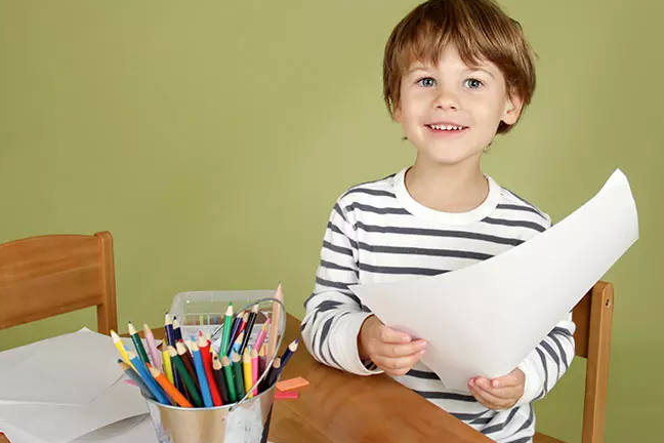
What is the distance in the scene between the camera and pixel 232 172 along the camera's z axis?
2313 millimetres

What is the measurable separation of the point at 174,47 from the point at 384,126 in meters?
0.62

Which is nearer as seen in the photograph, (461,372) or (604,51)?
(461,372)

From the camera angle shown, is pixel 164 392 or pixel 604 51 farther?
pixel 604 51

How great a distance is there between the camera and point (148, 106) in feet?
7.42

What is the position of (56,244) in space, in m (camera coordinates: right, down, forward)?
(-0.42, 0.04, 1.27)

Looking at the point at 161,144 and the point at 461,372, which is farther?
the point at 161,144

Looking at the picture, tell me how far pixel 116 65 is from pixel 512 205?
56.1 inches

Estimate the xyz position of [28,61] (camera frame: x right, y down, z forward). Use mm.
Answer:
(-808, -426, 2190)

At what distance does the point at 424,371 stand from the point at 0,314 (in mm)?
624

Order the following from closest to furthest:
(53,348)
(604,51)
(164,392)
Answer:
(164,392) → (53,348) → (604,51)

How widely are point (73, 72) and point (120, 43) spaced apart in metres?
0.15

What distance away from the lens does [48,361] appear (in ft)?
3.32

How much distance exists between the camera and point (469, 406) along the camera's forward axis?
3.52ft

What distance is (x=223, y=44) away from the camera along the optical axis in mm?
2280

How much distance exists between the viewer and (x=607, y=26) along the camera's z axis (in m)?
2.11

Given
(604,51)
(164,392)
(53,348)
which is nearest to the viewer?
(164,392)

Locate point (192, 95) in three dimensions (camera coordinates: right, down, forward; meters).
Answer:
(-0.39, -0.35, 2.28)

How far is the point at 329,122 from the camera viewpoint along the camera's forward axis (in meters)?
2.31

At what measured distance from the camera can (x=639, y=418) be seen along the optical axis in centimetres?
211

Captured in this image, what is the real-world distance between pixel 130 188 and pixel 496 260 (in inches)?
67.1

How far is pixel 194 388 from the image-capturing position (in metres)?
0.66

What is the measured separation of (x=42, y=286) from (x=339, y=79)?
125 centimetres
